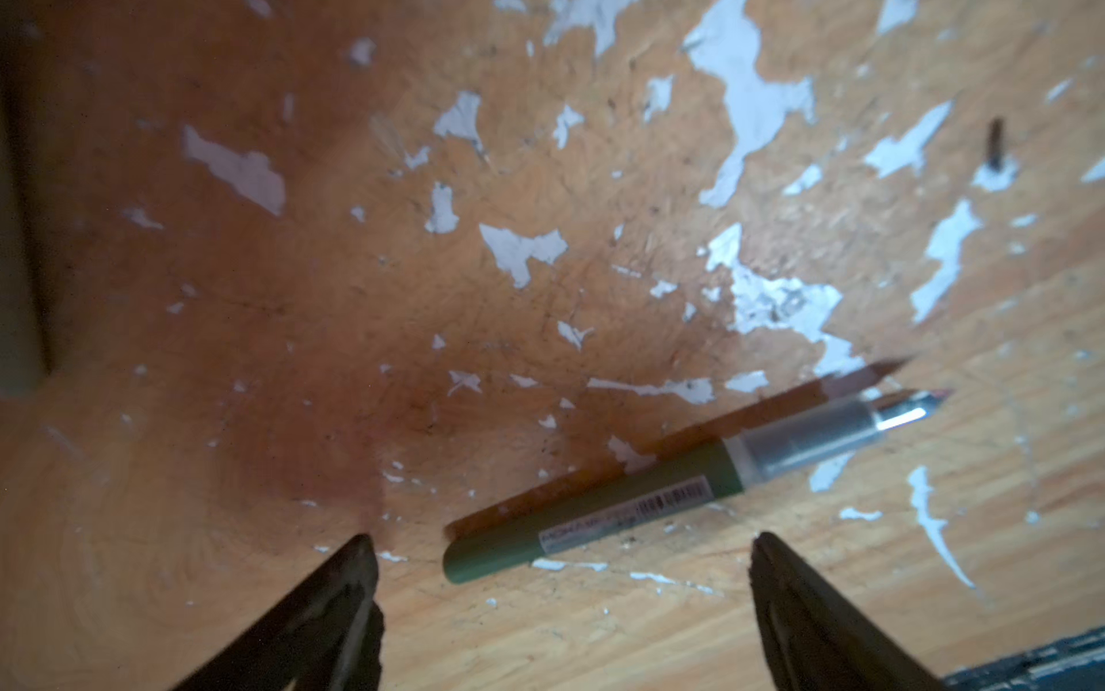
How far off is the dark green pen from whoever took this picture?

In camera coordinates, the dark green pen has a depth of 87 millimetres.

Give me the longest visible dimension of the dark green pen.

The physical length of the dark green pen comes to roughly 131 millimetres.

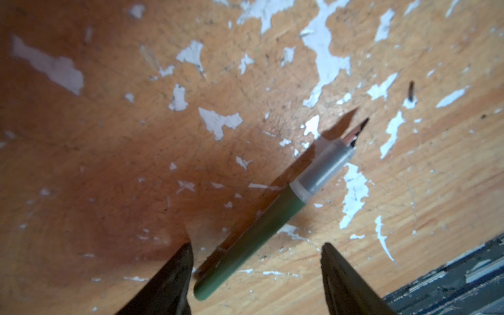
How far off is the dark green pen from whoever took this picture?

In camera coordinates, the dark green pen has a depth of 83 millimetres.

